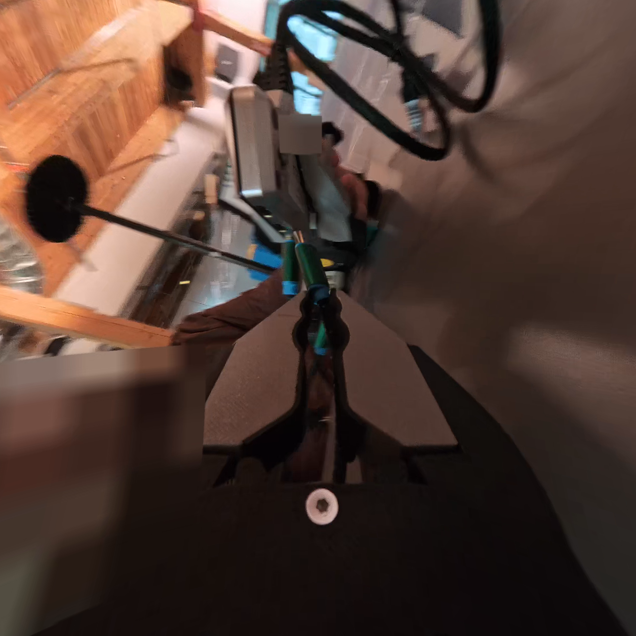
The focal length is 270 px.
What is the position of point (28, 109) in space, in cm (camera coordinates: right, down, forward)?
(-261.0, -187.7, 251.7)

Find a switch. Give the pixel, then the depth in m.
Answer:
[256, 151], 0.102 m

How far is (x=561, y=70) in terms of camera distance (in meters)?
0.126

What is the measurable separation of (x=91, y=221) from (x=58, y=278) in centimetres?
85.4

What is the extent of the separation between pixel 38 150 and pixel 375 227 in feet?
11.831

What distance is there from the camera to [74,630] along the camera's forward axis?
1.47 inches

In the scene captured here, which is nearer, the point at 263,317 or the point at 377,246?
the point at 377,246

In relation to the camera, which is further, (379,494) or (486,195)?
(486,195)

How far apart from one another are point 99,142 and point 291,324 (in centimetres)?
499.8

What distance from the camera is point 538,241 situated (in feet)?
0.363

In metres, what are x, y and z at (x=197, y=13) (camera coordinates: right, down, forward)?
(-1.726, -4.367, 3.977)

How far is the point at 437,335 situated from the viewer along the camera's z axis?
0.154 meters

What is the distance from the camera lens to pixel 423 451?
0.207 feet

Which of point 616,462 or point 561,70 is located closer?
point 616,462

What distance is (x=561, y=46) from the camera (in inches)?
5.11

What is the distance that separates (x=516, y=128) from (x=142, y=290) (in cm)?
436.9

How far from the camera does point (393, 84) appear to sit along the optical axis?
0.277m

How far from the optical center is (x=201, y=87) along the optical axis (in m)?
4.811
